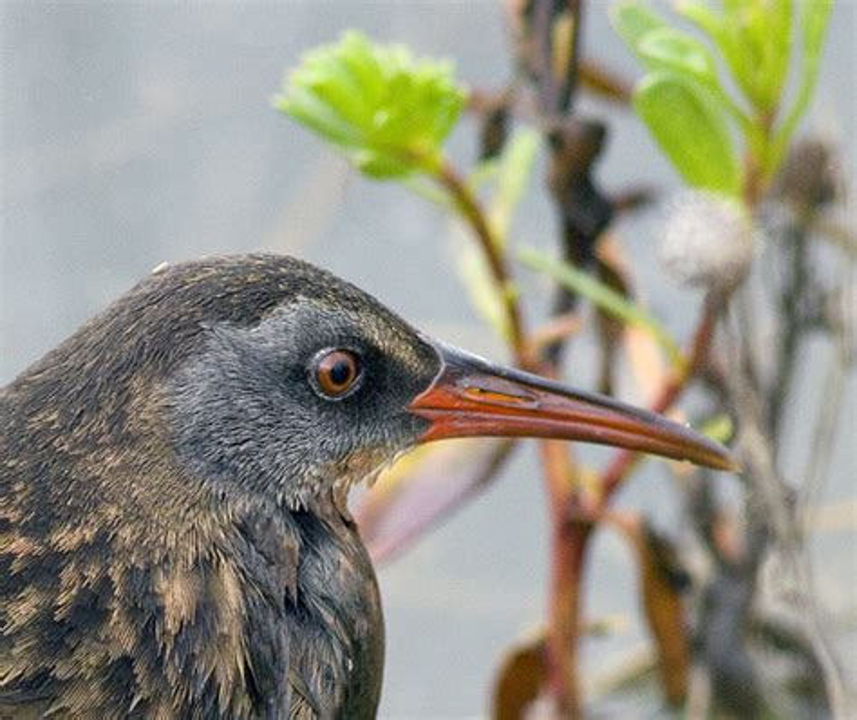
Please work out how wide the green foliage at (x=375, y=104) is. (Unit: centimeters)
About 2.1 cm.

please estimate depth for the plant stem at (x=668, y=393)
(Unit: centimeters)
About 35.4 cm.

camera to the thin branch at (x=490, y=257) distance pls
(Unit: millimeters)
About 353 mm.

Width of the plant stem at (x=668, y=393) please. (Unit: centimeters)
About 0.3 cm.

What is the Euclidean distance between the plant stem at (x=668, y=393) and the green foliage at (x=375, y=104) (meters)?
About 0.063 m.

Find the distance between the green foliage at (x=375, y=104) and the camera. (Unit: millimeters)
About 323 mm.

